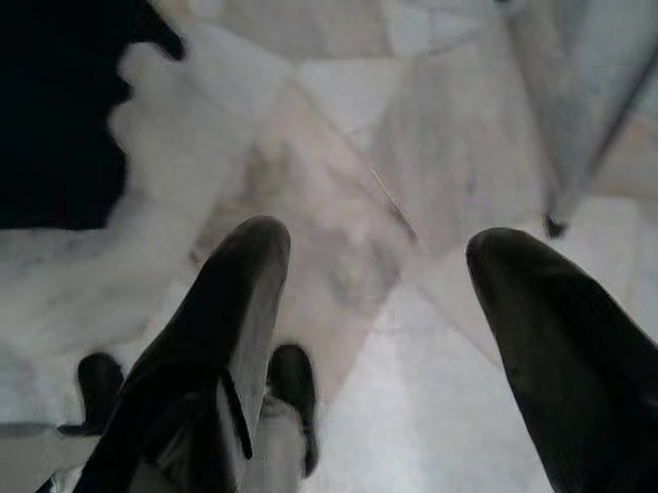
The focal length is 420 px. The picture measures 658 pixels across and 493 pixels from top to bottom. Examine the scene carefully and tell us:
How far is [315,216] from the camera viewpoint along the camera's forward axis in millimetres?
653

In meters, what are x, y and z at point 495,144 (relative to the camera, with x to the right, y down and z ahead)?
(0.256, -0.153, 0.641)

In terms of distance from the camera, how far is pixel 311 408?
606mm

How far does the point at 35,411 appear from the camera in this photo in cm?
65.7

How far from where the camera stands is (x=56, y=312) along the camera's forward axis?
662mm

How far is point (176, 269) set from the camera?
658 mm

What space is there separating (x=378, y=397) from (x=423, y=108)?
1.492 feet

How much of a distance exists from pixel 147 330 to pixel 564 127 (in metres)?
0.718

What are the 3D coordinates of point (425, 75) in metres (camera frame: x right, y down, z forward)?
(0.152, -0.267, 0.659)

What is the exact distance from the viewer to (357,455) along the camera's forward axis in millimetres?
621

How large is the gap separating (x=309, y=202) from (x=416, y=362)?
0.294 metres

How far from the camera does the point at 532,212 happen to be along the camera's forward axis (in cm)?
62.8

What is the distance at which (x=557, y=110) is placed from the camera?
63.1cm

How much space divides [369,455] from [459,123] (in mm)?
528

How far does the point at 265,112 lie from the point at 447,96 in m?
0.293

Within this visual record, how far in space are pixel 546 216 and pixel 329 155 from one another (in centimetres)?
34.5

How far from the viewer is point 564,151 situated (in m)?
0.626

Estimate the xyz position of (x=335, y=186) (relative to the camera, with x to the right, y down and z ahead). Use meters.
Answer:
(0.009, -0.089, 0.655)
